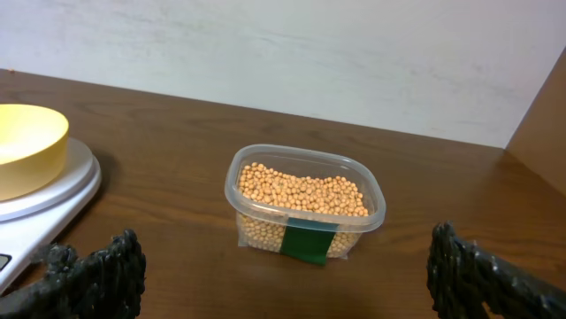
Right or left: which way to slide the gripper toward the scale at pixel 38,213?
left
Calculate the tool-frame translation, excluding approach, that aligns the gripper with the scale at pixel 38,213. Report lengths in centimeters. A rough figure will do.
left 23, down 9
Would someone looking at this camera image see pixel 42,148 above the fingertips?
yes
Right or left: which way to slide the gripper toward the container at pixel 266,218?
left
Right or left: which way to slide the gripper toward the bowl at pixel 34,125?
left
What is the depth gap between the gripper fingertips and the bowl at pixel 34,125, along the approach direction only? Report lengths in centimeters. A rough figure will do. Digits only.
22
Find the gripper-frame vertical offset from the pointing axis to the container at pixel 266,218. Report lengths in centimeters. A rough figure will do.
down 8
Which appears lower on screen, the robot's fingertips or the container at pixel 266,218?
the robot's fingertips
